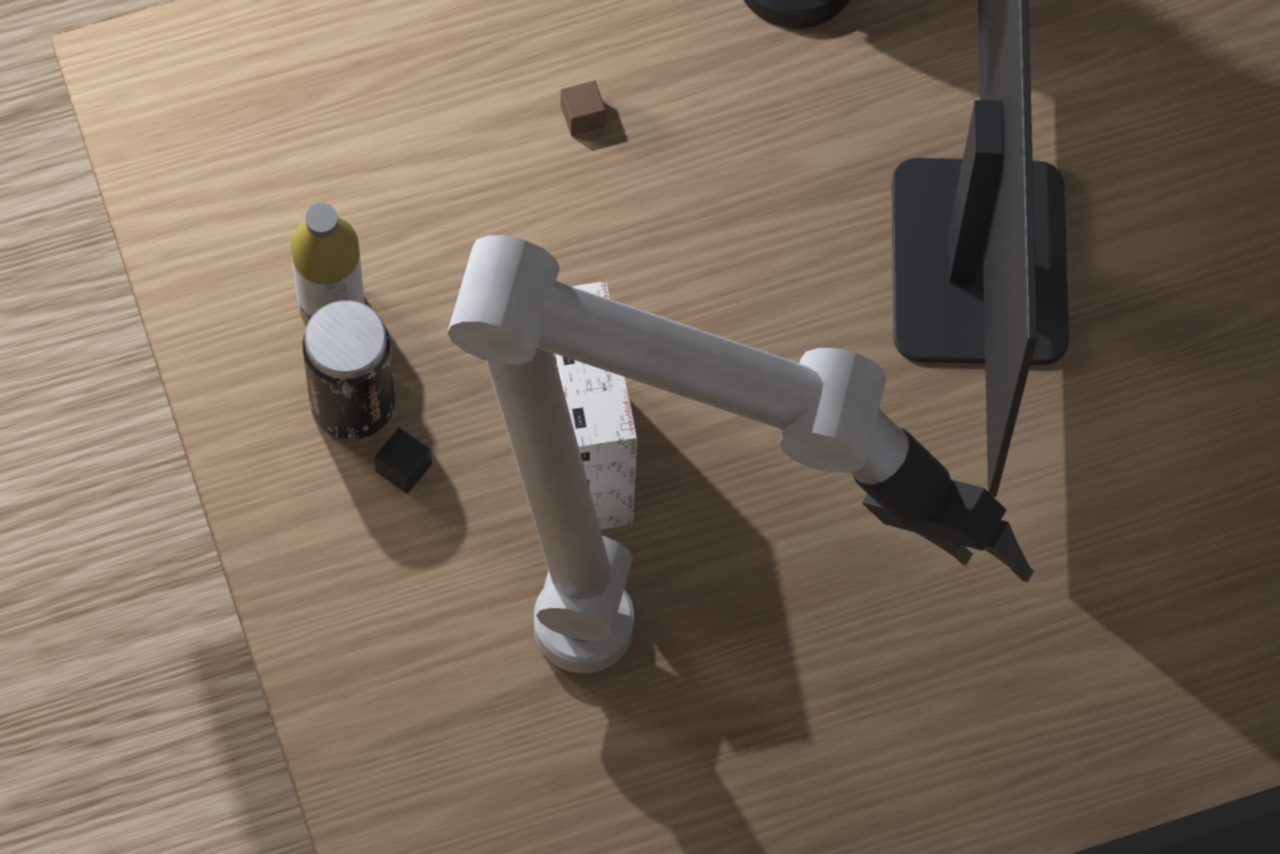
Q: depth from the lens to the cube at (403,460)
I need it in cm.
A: 381 cm
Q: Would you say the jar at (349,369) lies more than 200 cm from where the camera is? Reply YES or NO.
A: YES
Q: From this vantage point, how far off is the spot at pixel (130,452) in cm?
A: 487 cm
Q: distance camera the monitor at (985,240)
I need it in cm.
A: 384 cm
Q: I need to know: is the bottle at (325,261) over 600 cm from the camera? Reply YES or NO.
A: NO
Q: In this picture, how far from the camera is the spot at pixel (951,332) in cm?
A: 391 cm
